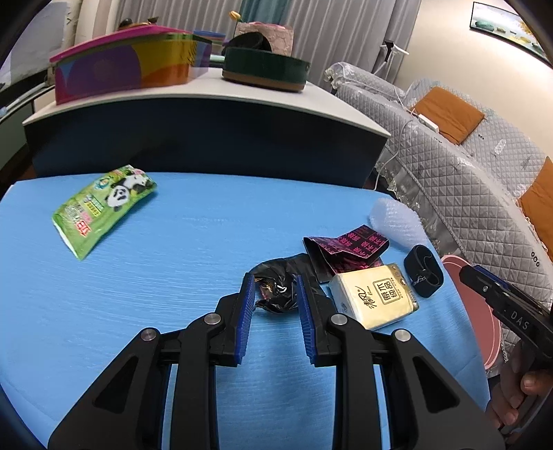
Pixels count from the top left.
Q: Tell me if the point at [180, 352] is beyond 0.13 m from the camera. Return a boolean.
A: False
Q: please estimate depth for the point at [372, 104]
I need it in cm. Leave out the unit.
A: 98
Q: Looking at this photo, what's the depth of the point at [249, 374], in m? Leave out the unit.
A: 0.12
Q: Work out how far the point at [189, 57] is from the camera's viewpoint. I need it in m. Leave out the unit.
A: 0.20
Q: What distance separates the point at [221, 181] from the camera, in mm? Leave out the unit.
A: 250
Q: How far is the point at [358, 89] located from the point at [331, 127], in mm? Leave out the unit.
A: 1323
